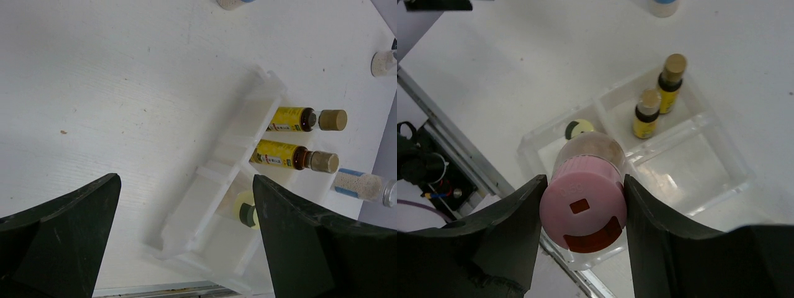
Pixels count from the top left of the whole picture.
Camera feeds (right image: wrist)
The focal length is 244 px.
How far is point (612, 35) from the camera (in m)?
0.501
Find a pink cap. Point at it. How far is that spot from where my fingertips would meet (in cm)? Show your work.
Where the fingertips would meet: pixel (585, 179), depth ≈ 14.9 cm
Pink cap: pixel (583, 208), depth ≈ 12.2 cm
Ahead = object depth - fingertip depth = 12.2 - 14.9 = -2.7 cm
Right of the fingertips ≈ 0.0 cm
Down from the fingertips ≈ 1.1 cm
Straight-line distance = sqrt(ahead^2 + right^2 + down^2) = sqrt((-2.7)^2 + 0.0^2 + 1.1^2) = 2.9 cm
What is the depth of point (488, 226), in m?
0.070
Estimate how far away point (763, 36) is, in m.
0.449
